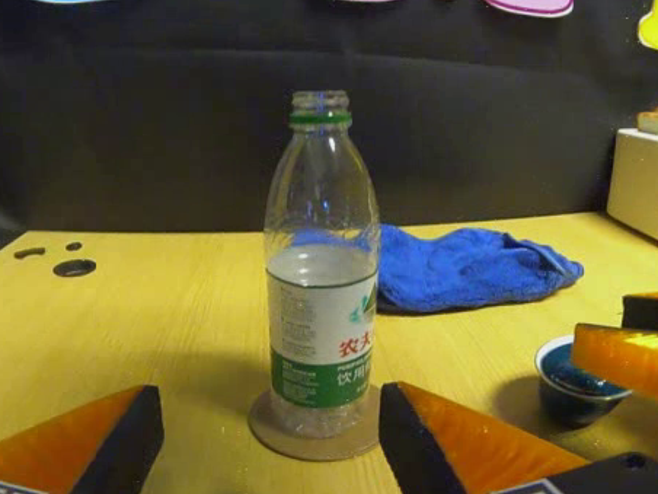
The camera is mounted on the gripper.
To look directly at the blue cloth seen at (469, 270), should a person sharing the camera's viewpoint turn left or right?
right
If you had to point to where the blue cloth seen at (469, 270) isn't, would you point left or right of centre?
left
